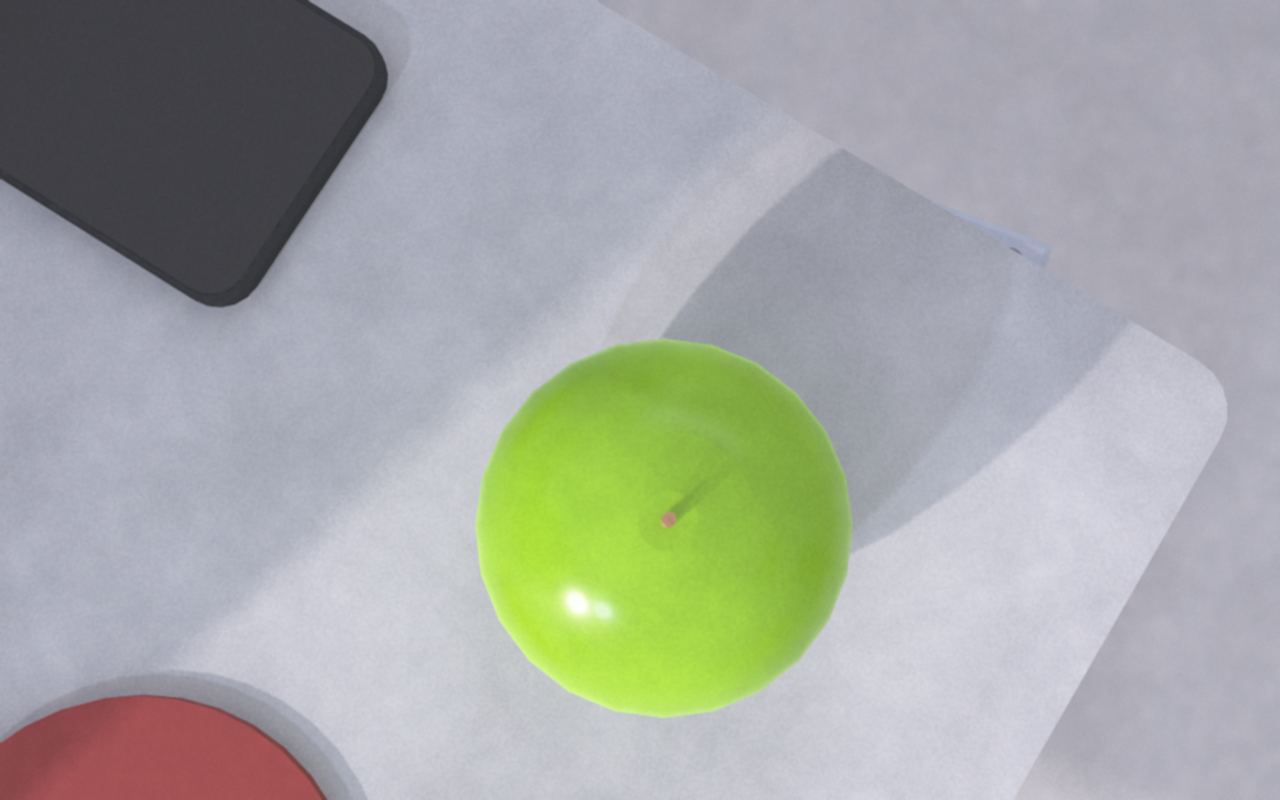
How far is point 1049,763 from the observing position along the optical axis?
3.077 feet

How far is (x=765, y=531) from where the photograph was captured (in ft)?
0.841

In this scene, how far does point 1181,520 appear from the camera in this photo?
37.67 inches

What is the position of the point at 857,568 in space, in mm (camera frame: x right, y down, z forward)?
(50, 39, 322)

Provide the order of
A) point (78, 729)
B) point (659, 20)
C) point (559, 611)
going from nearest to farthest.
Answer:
point (559, 611)
point (78, 729)
point (659, 20)

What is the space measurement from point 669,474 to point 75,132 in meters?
0.170

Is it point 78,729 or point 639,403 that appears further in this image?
point 78,729

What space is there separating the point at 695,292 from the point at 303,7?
113 mm

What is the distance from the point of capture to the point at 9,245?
1.081 ft

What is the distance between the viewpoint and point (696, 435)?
0.257m

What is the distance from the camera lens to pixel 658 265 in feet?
1.082

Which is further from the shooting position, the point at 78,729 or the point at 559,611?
the point at 78,729

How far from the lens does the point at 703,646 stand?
0.257 m

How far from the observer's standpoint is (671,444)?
0.841ft

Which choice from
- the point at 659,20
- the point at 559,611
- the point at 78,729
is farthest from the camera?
the point at 659,20

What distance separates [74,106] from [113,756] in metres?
0.148

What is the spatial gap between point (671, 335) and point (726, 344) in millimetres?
13

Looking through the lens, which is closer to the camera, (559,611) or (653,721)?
(559,611)

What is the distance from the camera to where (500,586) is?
0.886 feet

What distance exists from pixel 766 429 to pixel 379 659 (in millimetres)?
113

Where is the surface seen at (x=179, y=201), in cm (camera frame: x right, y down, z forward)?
(-10.5, -4.5, 32.3)

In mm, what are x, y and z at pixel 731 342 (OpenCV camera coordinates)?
(21, -13, 328)

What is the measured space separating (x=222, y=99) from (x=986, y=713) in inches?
8.83
